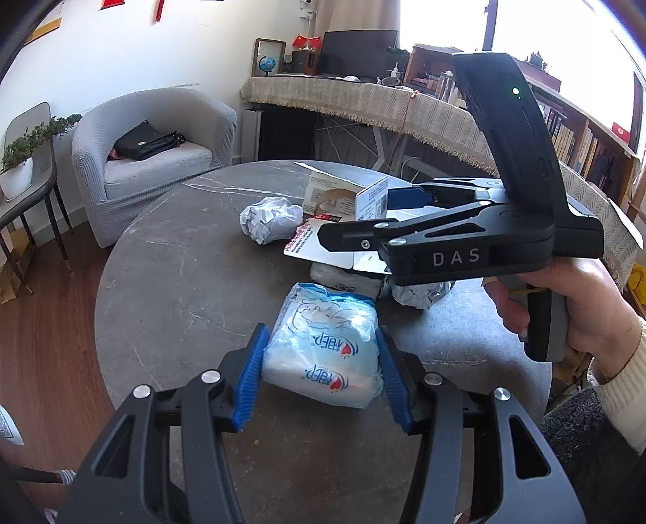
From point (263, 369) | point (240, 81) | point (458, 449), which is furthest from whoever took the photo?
point (240, 81)

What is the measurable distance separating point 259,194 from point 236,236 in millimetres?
91

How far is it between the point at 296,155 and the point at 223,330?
5.536 feet

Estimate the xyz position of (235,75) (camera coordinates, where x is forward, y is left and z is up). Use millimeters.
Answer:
(1177, 555, 1241)

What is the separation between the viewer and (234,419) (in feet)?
0.200

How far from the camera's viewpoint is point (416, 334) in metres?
0.165

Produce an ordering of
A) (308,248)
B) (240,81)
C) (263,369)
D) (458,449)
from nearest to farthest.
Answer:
(458,449), (263,369), (308,248), (240,81)

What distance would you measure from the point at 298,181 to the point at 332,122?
1.462 meters

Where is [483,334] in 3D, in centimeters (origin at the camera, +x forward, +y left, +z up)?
(17.2, -13.7, -5.7)

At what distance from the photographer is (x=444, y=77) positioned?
68.7cm

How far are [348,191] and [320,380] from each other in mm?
167

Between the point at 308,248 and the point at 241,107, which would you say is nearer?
the point at 308,248

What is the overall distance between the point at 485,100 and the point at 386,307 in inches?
5.98

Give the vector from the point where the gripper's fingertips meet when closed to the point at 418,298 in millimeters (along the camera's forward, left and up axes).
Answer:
(38, -71, 12)

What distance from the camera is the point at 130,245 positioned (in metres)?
0.184

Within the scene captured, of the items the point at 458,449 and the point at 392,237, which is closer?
the point at 458,449

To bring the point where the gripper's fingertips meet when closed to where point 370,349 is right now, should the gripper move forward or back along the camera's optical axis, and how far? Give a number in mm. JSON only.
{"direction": "back", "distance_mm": 26}

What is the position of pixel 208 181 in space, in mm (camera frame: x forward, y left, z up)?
(299, 153, 116)

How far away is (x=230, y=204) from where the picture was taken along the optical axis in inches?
10.20

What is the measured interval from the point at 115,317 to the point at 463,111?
0.959 m

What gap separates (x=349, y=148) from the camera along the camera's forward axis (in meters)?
1.504

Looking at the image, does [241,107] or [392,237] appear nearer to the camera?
[392,237]

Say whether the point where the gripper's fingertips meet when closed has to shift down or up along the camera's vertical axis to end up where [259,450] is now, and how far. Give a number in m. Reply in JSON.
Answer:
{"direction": "down", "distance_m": 0.055}

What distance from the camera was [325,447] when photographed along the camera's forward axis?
0.332 ft

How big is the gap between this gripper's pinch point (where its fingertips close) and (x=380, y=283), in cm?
5.5

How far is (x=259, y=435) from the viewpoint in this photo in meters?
0.101

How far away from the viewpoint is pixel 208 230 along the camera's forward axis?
8.58 inches
